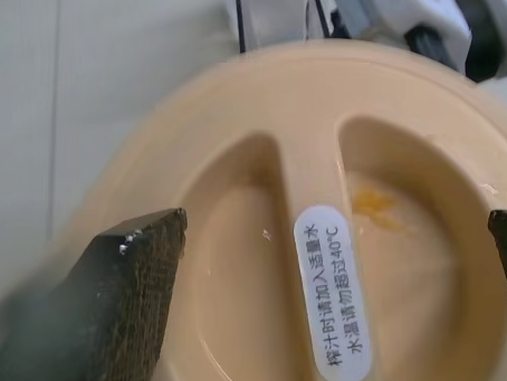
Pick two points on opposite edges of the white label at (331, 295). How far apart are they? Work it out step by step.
Actual size ≈ 1.2 cm
Endpoints: (306, 300), (361, 291)
Size in the image = √((361 - 306)² + (300 - 291)²) = 56 px
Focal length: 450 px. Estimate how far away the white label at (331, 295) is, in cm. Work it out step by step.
Depth = focal length × actual size / size in the image = 450 × 1.2 / 56 = 9.6 cm
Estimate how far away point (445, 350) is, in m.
0.103
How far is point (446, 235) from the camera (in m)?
0.114
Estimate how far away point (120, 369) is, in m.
0.064
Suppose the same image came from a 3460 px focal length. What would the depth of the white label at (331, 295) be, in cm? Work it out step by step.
Depth = focal length × actual size / size in the image = 3460 × 1.2 / 56 = 74.1 cm
